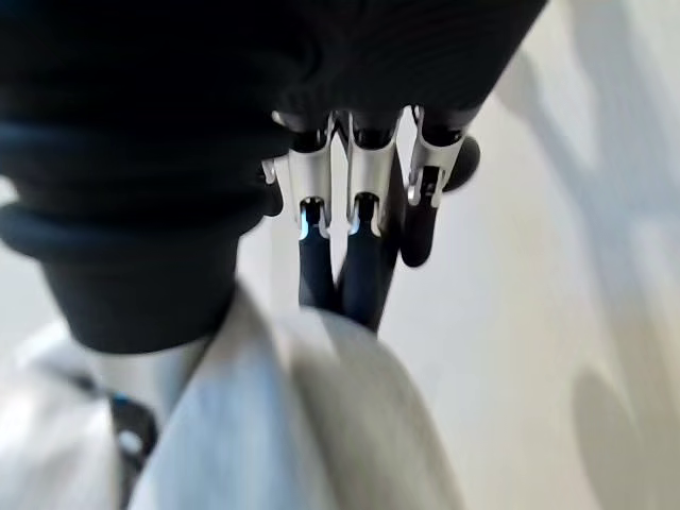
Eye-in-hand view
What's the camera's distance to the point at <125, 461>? 7.4 cm
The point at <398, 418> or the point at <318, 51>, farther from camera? the point at <398, 418>
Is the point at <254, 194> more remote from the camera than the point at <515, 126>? no
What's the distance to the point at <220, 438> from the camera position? 6.1 cm
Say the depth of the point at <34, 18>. 3.4 cm
